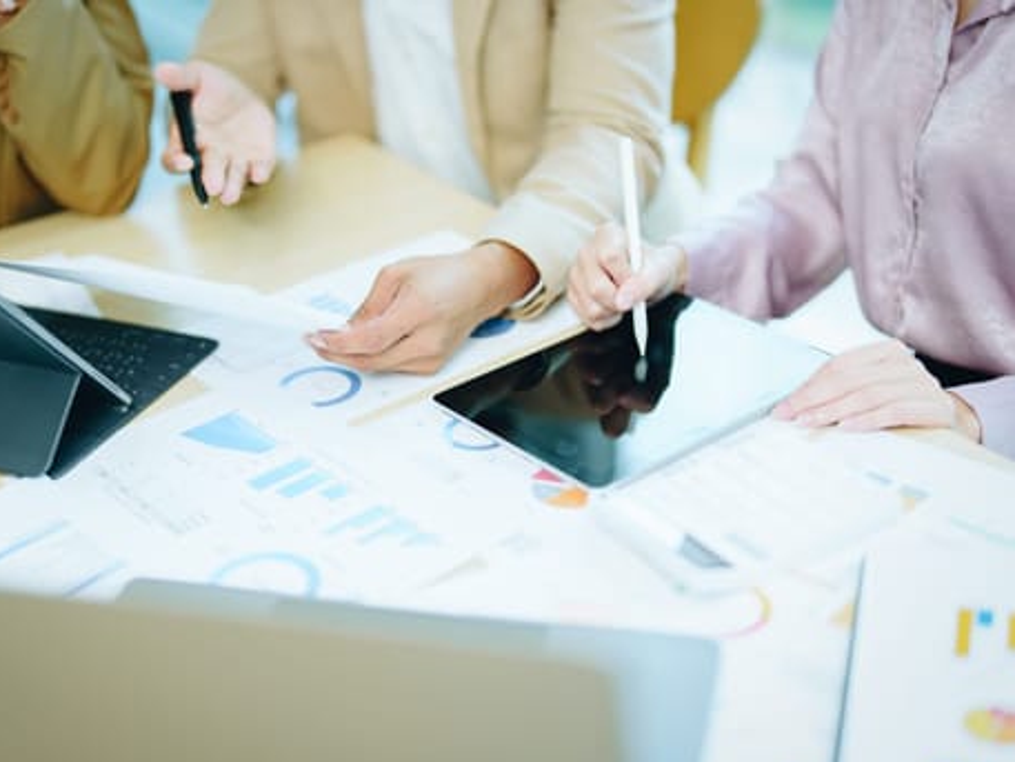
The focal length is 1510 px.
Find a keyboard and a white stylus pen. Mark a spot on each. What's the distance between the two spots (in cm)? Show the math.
Keyboard: pixel (123, 369), depth ≈ 97.5 cm
White stylus pen: pixel (634, 243), depth ≈ 97.7 cm
Offset across the image ≈ 34.0 cm
Depth offset = 97.7 - 97.5 = 0.2 cm
Distance = sqrt(offset across the image^2 + depth offset^2) = sqrt(34.0^2 + 0.2^2) = 34.0 cm
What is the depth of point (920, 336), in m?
1.05
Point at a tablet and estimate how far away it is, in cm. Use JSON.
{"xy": [625, 403], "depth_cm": 92.5}
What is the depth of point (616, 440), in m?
0.89
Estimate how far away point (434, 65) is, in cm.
126.8
